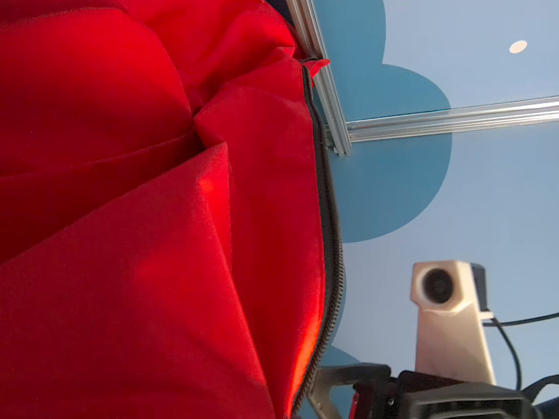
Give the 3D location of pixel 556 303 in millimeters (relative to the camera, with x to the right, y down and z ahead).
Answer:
(495, 158, 599)

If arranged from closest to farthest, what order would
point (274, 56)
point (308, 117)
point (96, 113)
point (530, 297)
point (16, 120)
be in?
point (16, 120), point (96, 113), point (308, 117), point (274, 56), point (530, 297)

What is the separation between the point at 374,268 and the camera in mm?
723

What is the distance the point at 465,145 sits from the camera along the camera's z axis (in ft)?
2.44

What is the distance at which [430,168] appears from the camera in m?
0.75

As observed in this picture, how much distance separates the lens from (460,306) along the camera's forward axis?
0.21 meters

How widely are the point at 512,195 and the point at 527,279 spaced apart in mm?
157

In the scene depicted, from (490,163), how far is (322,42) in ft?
1.41

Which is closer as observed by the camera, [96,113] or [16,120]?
[16,120]

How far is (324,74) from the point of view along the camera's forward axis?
24.53 inches

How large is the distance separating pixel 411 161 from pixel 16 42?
75.2 cm

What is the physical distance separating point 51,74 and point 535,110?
834 millimetres

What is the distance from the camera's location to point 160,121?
184 mm

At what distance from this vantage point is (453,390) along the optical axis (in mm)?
166

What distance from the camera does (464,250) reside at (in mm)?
677

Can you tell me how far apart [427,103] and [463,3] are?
226 mm

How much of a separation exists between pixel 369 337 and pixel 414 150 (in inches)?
15.66

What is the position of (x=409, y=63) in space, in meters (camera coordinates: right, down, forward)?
(0.243, -0.249, 0.656)

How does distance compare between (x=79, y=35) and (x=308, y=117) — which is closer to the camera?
(x=79, y=35)

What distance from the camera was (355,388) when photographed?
0.22m

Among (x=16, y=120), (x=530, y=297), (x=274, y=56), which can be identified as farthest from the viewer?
(x=530, y=297)

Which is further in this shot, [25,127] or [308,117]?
[308,117]

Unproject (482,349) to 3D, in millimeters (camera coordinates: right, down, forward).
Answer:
(122, 79, 199)
